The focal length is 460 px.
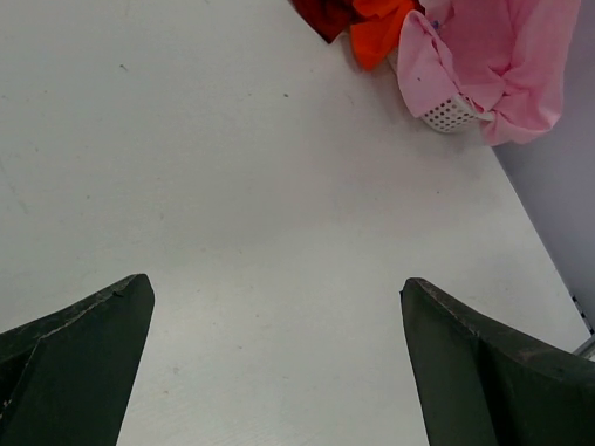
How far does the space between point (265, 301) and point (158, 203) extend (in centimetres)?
14.8

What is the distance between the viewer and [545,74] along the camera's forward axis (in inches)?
26.44

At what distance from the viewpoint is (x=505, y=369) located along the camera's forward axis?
78 millimetres

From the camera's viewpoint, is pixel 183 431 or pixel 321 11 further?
pixel 321 11

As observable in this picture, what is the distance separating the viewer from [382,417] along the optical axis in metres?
0.491

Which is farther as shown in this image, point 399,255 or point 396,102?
point 396,102

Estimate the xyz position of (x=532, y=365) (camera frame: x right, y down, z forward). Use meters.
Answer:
(0.039, 0.024, 0.076)

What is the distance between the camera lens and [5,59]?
1.451ft

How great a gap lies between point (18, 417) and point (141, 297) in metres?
0.065

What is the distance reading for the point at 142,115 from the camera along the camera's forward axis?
1.617 ft

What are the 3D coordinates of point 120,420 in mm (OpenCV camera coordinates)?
(-49, 55, 124)

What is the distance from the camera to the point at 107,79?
489 millimetres

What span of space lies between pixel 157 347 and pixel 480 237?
1.663ft

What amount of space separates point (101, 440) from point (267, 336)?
358 mm

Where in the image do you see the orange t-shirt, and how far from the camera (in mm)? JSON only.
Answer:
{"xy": [381, 9], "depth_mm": 678}

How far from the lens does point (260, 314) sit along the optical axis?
46.9cm

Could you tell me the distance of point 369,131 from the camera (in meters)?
0.667

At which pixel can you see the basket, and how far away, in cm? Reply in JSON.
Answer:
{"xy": [449, 114], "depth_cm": 69.8}

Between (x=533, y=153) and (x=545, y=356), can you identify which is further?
(x=533, y=153)
